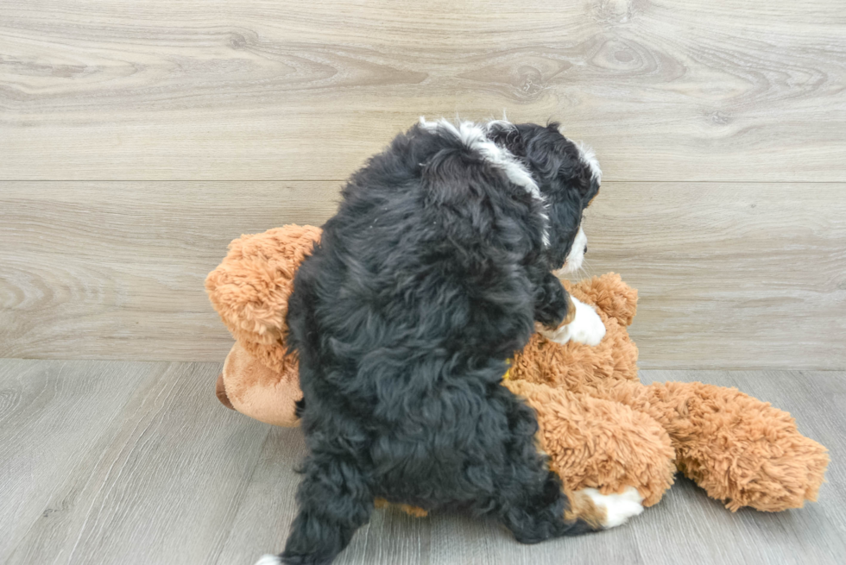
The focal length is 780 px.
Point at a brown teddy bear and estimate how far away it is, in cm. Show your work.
Pixel: (559, 393)
Edge pixels: (210, 294), (823, 471)
Apparent span = √((823 − 210)² + (471 − 294)²) = 638 px
Actual span ≈ 48.0 cm
Depth = focal length × actual span / apparent span = 780 × 48.0 / 638 = 58.7 cm
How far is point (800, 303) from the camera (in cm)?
76.2
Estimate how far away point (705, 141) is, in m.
0.703
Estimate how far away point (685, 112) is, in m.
0.695
